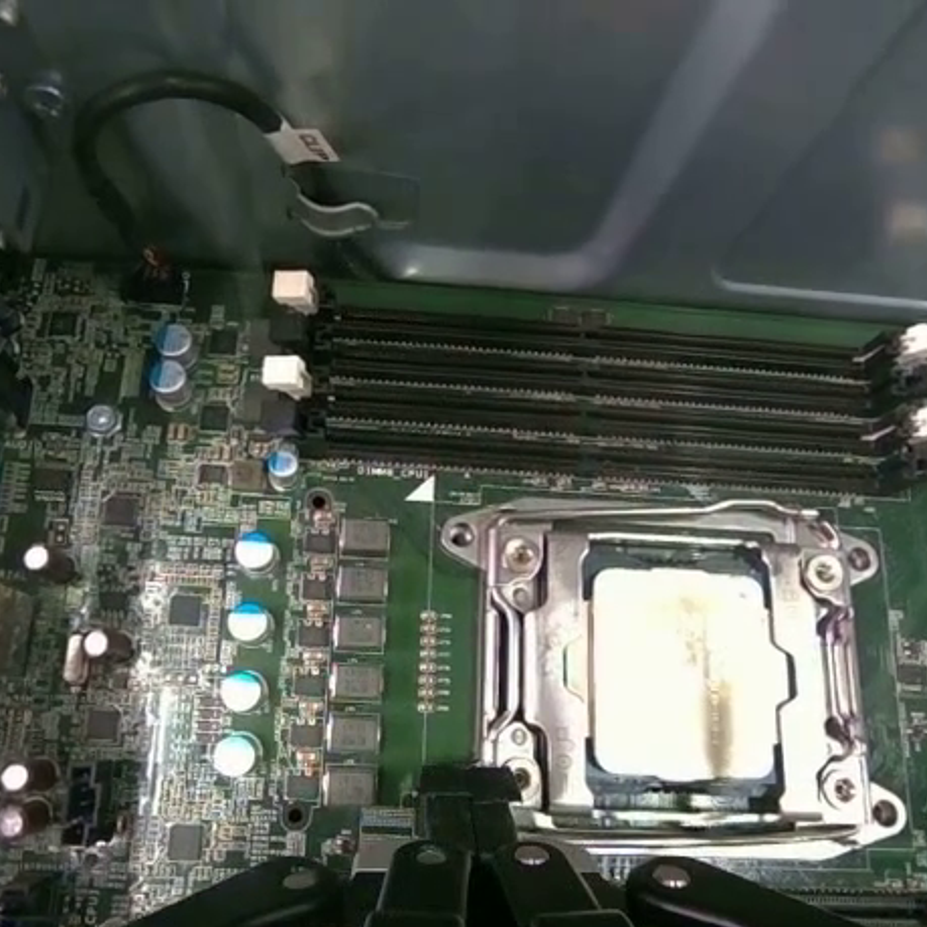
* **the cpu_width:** 45 millimeters.
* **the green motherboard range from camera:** 173 millimeters.
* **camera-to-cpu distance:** 171 millimeters.
